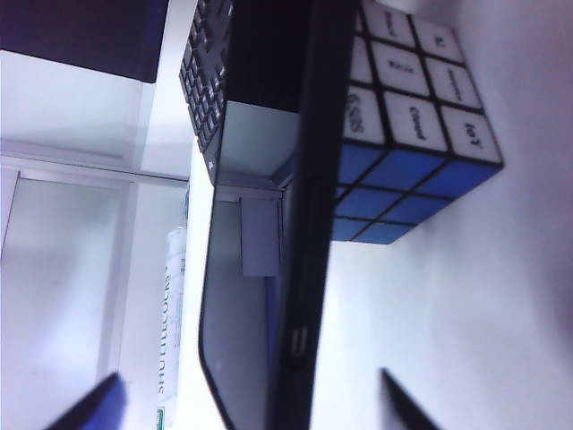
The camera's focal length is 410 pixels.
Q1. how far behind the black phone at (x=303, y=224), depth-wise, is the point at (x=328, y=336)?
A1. 5.2 inches

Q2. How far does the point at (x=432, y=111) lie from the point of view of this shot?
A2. 4.6 inches

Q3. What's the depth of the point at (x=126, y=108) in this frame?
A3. 25.9 inches

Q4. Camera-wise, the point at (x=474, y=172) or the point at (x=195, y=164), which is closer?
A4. The point at (x=474, y=172)

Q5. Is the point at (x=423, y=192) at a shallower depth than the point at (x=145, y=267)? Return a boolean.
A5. True

